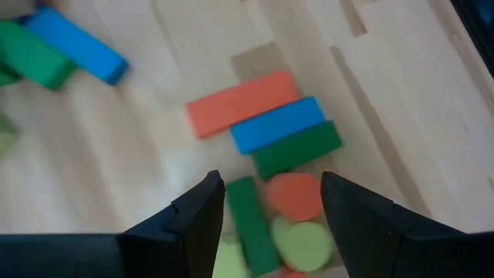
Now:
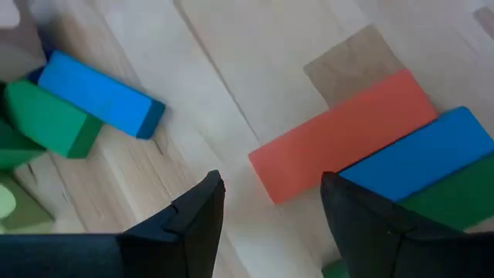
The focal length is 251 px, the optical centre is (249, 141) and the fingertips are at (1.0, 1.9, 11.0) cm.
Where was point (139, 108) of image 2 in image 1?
[109, 61]
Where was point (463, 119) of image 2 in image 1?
[311, 103]
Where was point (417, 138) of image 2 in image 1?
[285, 110]
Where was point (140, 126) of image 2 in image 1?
[109, 74]
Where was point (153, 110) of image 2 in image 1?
[121, 65]
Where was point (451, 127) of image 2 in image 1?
[304, 106]
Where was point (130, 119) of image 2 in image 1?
[101, 67]
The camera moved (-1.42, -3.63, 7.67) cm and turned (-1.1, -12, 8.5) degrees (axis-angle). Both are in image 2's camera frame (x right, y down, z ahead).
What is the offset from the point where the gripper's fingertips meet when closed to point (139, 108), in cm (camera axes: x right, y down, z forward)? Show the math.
In image 1: (109, 61)
Lens distortion: small
Without the rotation = (109, 61) rotated by (1.1, 12, -8.5) degrees = (161, 79)
Disparity in y = 79 − 108 = -29 px
Pixels from centre = 79 − 141 = -62 px
Depth = (focal length × move down − pixels from centre × move ahead) ÷ disparity = (251 × (-3.63) − (-62) × 7.67) ÷ (-29) = (-911.13 − (-475.54)) ÷ (-29) = -435.59 ÷ (-29) = 15.0 cm
Right of the camera = (x − centre x) × depth ÷ focal length = (139 − 249) × 15.0 ÷ 251 = -6.6 cm
Down from the camera = (y − centre y) × depth ÷ focal length = (108 − 141) × 15.0 ÷ 251 = -2.0 cm
From the fingertips = (right, down, depth) − fingertips = (-6.6, -2.0, 15.0) − (1.0, 1.9, 11.0) = (-7.6, -3.9, 4.0) cm
Between the fingers? no
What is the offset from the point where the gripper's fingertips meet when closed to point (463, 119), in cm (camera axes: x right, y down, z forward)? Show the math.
In image 1: (311, 103)
Lens distortion: small
Without the rotation = (311, 103) rotated by (1.1, 12, -8.5) degrees = (363, 81)
Disparity in x = 363 − 463 = -100 px
Pixels from centre = 363 − 249 = 114 px
Depth = (focal length × move right − pixels from centre × move ahead) ÷ disparity = (251 × (-1.42) − 114 × 7.67) ÷ (-100) = (-356.42 − 874.38) ÷ (-100) = -1230.8 ÷ (-100) = 12.3 cm
Right of the camera = (x − centre x) × depth ÷ focal length = (463 − 249) × 12.3 ÷ 251 = 10.5 cm
Down from the camera = (y − centre y) × depth ÷ focal length = (119 − 141) × 12.3 ÷ 251 = -1.1 cm
From the fingertips = (right, down, depth) − fingertips = (10.5, -1.1, 12.3) − (1.0, 1.9, 11.0) = (9.5, -3.0, 1.3) cm
Between the fingers? no
